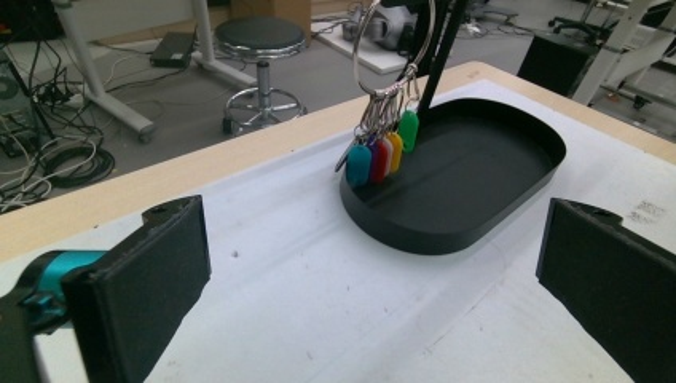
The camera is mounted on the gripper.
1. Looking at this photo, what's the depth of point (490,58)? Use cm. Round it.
As far as I can tell, point (490,58) is 246 cm from the camera.
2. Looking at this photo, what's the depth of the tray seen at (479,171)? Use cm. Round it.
As far as I can tell, the tray seen at (479,171) is 40 cm from the camera.
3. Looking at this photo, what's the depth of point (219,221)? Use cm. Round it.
As far as I can tell, point (219,221) is 31 cm from the camera.
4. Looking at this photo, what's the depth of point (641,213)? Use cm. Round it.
As far as I can tell, point (641,213) is 37 cm from the camera.
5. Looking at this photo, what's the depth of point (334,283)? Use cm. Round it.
As far as I can tell, point (334,283) is 27 cm from the camera.
